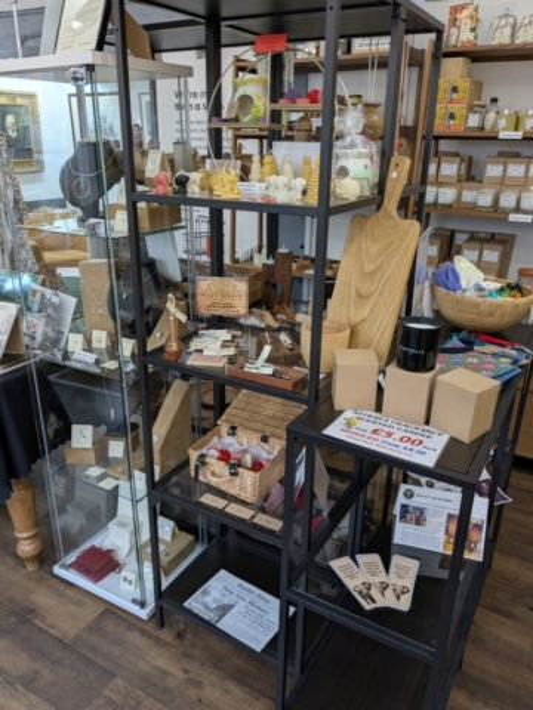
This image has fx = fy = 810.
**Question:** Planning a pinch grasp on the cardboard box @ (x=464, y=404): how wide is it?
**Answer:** 0.11 m

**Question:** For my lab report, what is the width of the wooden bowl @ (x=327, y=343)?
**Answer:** 0.11 m

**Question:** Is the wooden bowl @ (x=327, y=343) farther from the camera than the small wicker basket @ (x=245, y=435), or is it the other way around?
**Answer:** the small wicker basket

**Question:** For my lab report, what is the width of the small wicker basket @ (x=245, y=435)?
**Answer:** 0.25 m

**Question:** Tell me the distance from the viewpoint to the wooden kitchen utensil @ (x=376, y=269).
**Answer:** 1.67 m

